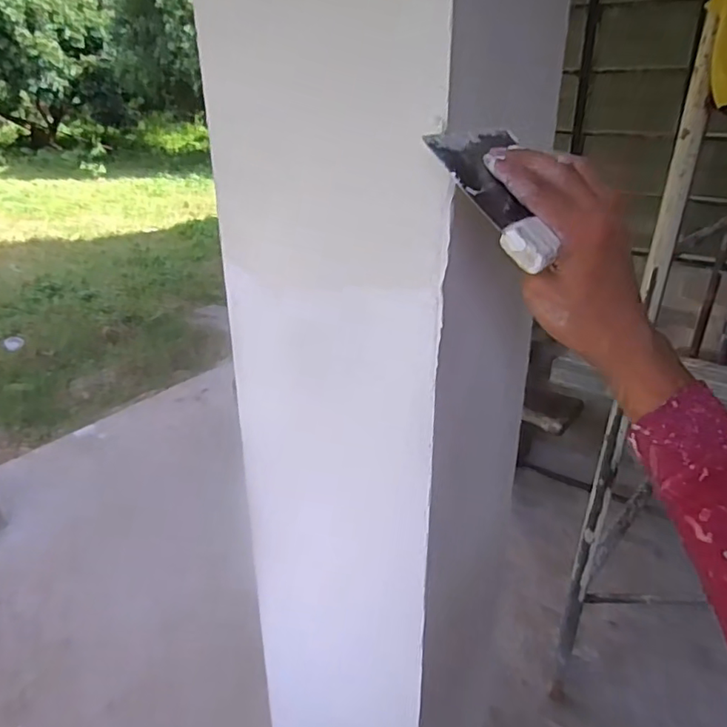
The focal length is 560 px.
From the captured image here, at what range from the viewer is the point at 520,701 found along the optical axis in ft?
4.877

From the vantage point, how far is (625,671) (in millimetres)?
1629

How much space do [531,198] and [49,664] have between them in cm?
188.5

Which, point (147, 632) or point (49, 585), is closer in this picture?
point (147, 632)

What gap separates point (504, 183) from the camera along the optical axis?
0.373 m

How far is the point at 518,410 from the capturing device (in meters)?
0.686

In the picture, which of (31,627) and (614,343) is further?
(31,627)

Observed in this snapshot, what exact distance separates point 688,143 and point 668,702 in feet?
4.810

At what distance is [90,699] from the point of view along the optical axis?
154.0 centimetres

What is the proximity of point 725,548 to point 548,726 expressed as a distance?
1.459 meters

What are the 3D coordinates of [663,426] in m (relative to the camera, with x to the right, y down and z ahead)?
(0.188, 0.039, 0.343)

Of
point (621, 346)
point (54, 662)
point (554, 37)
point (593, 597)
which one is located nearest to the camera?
point (621, 346)

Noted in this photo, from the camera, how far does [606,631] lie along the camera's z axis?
168.4 centimetres

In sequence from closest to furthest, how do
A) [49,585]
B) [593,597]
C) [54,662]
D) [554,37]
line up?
[554,37] < [593,597] < [54,662] < [49,585]

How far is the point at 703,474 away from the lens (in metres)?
0.329

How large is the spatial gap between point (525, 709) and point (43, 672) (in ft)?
4.364

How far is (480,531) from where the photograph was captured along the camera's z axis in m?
0.707

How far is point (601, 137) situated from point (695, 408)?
1958 millimetres

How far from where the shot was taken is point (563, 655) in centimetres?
148.1

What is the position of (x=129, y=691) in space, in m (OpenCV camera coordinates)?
(-0.621, 0.871, 1.537)

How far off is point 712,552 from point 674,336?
1823 millimetres

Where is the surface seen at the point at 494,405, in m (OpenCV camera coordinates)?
(0.158, 0.049, 0.666)
